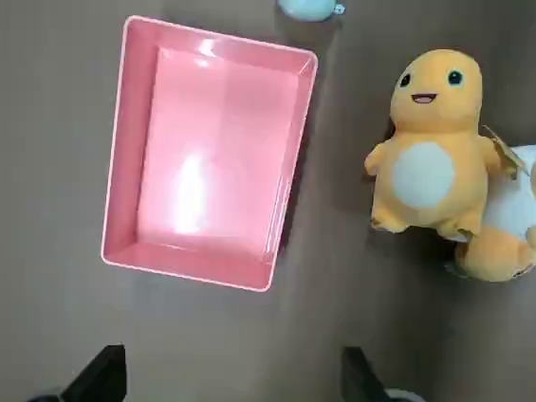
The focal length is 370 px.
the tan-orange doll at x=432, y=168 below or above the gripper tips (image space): Above
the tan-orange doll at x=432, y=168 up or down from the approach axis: Up
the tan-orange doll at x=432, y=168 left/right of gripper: Right
